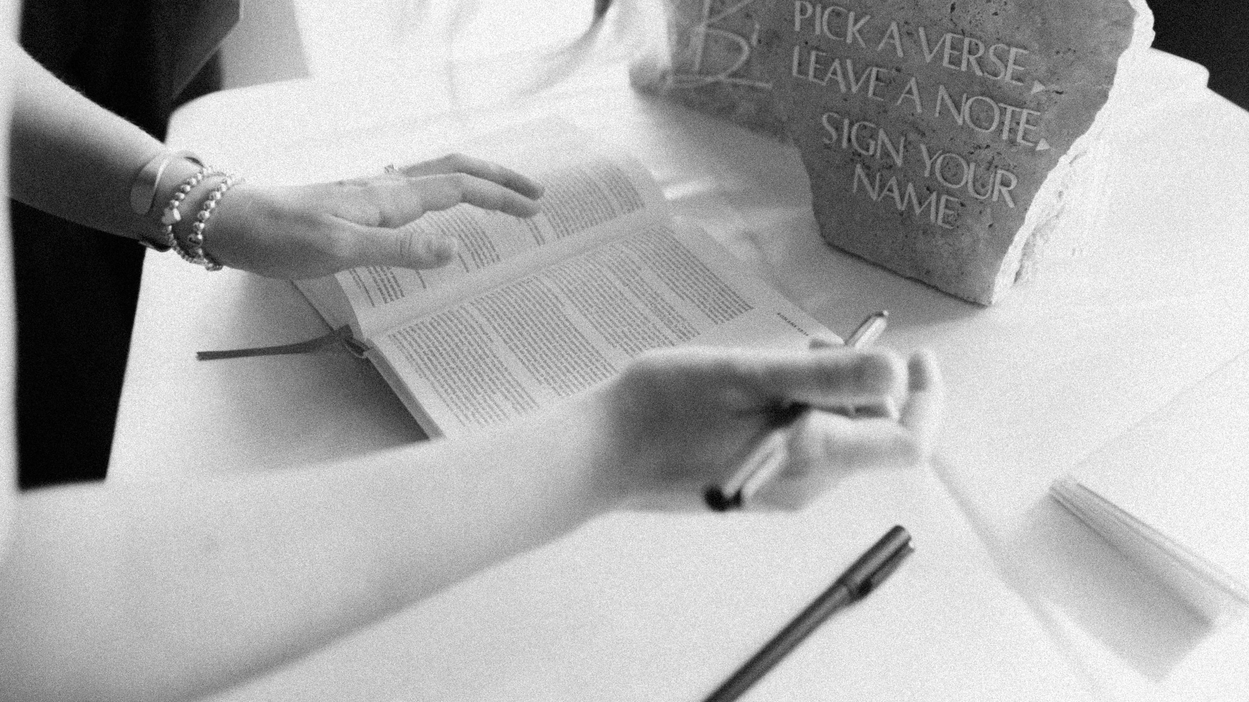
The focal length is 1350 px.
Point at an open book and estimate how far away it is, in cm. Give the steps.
Position in the image: (552, 289)
Edges: (335, 326), (737, 263)
Size in pixels = sqrt((737 - 335)^2 + (326 - 263)^2) = 407 px
Actual size ≈ 21.0 cm
Depth = focal length * actual size / size in pixels = 1350 * 21.0 / 407 = 69.7 cm
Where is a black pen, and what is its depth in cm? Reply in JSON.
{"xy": [797, 632], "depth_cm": 51.7}
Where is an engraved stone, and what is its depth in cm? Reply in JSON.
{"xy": [950, 95], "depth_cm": 68.9}
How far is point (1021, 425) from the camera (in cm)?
62.1
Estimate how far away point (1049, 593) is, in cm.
54.0
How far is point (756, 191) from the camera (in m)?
0.827
